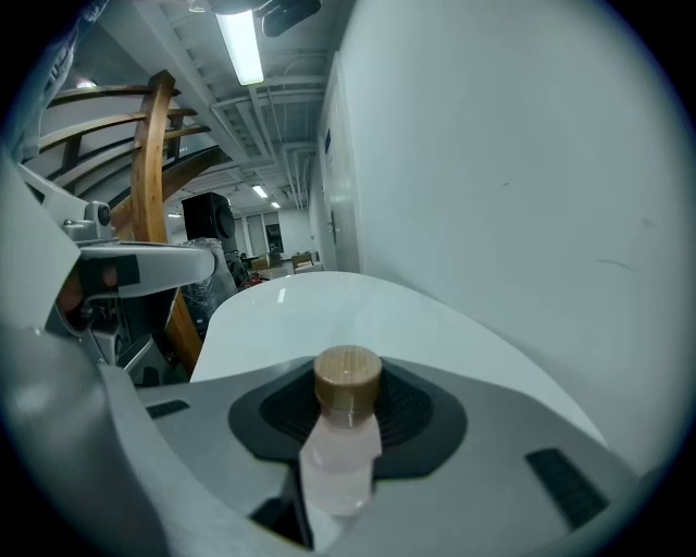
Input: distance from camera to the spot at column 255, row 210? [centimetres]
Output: about 272.8 cm
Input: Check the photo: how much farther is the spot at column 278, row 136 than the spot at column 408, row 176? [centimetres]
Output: about 84.7 cm
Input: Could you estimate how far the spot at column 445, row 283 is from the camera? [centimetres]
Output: about 25.5 cm
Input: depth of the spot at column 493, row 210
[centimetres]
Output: about 14.5 cm
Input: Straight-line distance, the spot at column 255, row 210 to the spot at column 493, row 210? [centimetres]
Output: about 344.4 cm
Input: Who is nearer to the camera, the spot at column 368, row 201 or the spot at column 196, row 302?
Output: the spot at column 368, row 201
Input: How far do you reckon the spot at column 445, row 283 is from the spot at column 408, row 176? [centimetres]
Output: about 21.3 cm
